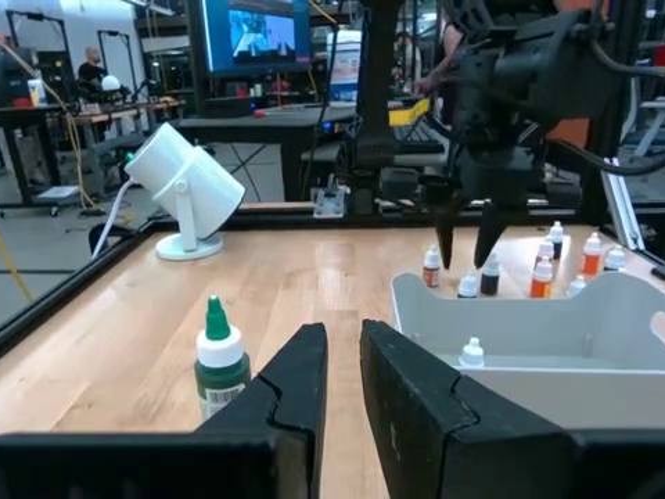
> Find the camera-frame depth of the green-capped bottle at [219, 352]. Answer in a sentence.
The distance between the lens and the green-capped bottle at [219, 352] is 0.254 m.
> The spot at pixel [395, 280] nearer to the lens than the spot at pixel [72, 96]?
yes
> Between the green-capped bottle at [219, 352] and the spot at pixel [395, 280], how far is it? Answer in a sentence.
From the spot at pixel [395, 280] to the green-capped bottle at [219, 352] it is 0.174 m.
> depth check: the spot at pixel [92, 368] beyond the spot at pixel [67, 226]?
no
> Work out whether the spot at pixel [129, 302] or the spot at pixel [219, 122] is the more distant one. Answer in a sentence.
Out of the spot at pixel [129, 302] and the spot at pixel [219, 122], the one further from the camera is the spot at pixel [219, 122].
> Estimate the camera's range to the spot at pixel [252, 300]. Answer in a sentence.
The scene depth at the spot at pixel [252, 300] is 0.475 m.
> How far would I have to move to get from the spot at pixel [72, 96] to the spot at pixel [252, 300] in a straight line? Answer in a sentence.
Measured in 3D, the distance from the spot at pixel [72, 96] to the spot at pixel [252, 300] is 3.120 m.
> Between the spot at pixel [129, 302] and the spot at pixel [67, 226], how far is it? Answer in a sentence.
The estimated distance from the spot at pixel [129, 302] to the spot at pixel [67, 226] is 2.901 m.
